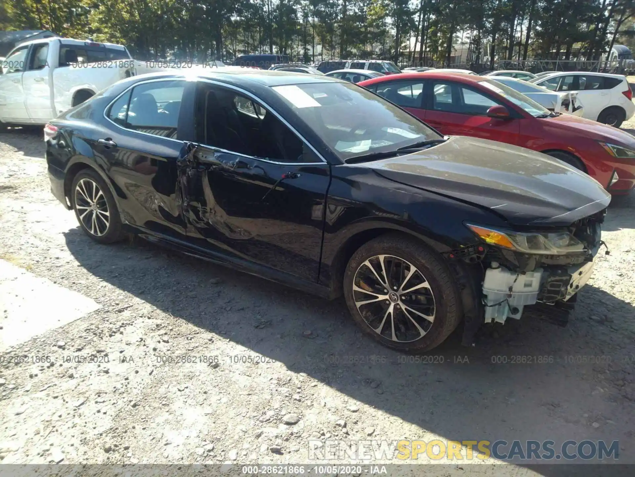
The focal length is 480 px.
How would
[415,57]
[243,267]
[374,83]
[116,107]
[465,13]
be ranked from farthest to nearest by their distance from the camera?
[415,57], [465,13], [374,83], [116,107], [243,267]

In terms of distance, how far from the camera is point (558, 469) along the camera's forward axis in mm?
2293

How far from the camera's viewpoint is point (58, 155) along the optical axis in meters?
4.76

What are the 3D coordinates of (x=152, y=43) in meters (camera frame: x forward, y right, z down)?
(35.50, -12.07, -14.26)

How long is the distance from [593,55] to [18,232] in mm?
43703

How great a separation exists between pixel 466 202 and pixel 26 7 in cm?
3176

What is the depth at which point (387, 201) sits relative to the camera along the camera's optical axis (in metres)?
2.88

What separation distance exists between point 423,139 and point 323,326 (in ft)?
5.41

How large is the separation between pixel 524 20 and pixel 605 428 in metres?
43.6

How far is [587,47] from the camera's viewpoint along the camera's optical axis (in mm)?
38031

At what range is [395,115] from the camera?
407 cm

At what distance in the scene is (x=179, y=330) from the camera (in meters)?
3.39

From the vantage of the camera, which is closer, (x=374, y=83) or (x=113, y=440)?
(x=113, y=440)

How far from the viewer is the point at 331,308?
3713 millimetres

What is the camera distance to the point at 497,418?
2.59 metres

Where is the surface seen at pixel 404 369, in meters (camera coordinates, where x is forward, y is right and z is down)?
(2.99, 0.54, 0.81)

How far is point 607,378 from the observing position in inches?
114

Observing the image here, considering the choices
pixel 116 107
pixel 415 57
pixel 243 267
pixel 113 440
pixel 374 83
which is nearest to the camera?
pixel 113 440

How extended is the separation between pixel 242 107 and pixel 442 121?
387cm

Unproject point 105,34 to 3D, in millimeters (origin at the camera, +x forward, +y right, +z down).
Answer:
(31750, -13947, -13361)

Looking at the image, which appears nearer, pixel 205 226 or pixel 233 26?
pixel 205 226

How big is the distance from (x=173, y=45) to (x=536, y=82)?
3283cm
